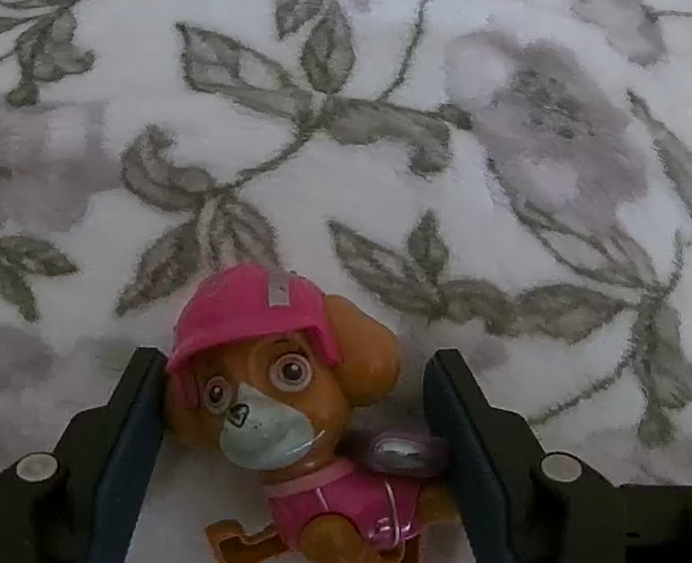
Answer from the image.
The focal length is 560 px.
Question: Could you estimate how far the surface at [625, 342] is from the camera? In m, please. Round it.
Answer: 0.14 metres

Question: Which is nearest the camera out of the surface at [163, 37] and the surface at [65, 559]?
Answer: The surface at [65, 559]

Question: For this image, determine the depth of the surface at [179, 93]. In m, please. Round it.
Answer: 0.14 metres

